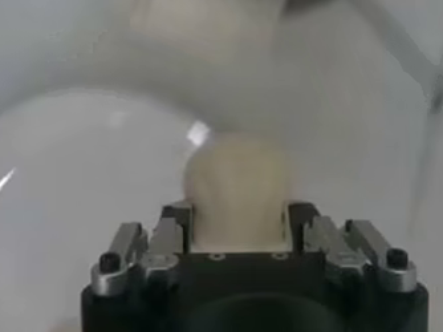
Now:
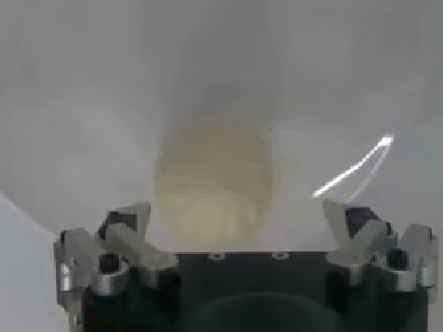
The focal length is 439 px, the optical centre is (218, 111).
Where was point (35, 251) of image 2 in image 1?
out of view
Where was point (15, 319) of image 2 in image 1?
out of view
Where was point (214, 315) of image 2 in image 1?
on the gripper
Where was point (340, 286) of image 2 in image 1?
on the gripper
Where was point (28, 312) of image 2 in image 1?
out of view
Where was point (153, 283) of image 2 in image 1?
on the gripper
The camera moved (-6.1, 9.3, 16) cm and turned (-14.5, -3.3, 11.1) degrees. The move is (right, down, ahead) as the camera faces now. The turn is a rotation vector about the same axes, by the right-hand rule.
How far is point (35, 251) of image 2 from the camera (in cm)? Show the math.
In image 1: out of view, so can't triangulate
Depth by eye ≈ 27.8 cm
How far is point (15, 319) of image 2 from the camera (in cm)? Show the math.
In image 1: out of view, so can't triangulate
Depth by eye ≈ 28.0 cm
